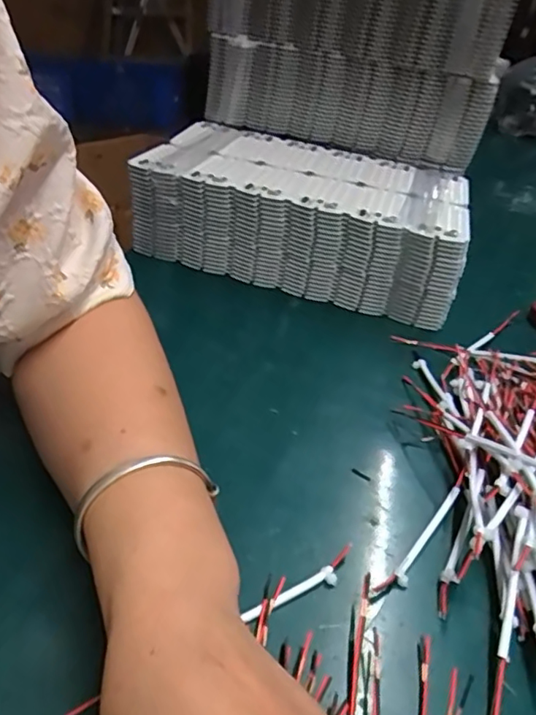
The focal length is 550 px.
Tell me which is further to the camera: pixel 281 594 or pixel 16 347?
pixel 16 347

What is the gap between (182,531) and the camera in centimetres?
23.0

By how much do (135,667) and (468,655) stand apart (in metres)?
0.166

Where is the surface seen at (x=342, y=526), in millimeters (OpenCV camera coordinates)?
(42, 95, 310)

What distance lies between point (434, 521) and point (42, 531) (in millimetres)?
213

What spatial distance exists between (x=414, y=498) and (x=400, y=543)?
37 millimetres

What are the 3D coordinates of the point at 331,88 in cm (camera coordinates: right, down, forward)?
(6.7, -28.4, 59.1)

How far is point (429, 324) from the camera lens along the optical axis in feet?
1.615

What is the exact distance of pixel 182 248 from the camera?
0.518 meters

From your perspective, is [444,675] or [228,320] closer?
[444,675]

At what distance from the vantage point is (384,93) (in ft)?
1.917

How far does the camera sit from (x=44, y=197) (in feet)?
0.861

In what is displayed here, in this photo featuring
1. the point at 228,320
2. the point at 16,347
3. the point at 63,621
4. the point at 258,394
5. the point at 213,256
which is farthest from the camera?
the point at 213,256

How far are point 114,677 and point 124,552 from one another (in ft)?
0.148

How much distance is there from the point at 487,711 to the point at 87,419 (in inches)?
8.72

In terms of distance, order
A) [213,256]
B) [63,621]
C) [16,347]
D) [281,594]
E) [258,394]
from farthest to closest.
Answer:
[213,256], [258,394], [16,347], [281,594], [63,621]

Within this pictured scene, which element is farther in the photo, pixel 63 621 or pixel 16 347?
pixel 16 347

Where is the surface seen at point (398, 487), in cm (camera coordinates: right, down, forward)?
(7.9, 7.9, 33.7)

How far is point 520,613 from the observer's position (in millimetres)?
274

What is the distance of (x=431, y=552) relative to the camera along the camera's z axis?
0.992 ft

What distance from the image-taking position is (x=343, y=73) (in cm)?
57.9

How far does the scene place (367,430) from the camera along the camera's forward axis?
37.7cm

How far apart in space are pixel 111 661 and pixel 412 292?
0.380m
